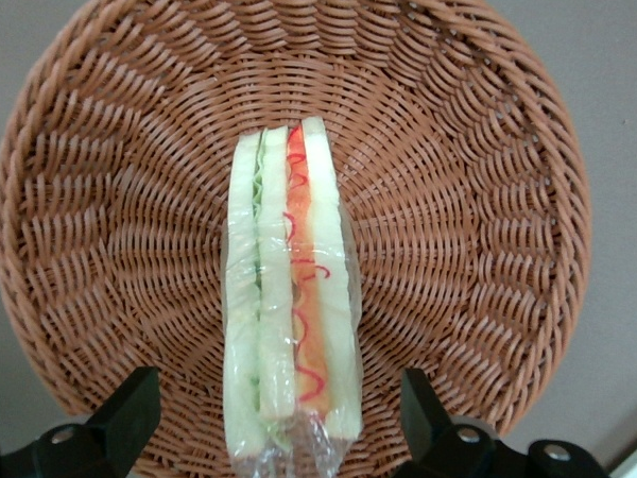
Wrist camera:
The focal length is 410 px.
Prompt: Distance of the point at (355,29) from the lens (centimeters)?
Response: It's 20.5cm away.

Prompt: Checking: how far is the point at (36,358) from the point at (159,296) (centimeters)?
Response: Just about 6.9cm.

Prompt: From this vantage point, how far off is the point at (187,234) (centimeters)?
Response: Close to 24.2cm.

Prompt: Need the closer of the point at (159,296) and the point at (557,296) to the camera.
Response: The point at (557,296) is closer to the camera.

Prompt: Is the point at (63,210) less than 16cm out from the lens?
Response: no

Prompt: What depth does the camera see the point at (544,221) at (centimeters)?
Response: Maybe 20.2cm.

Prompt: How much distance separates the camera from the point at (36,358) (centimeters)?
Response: Somewhere near 21.6cm.

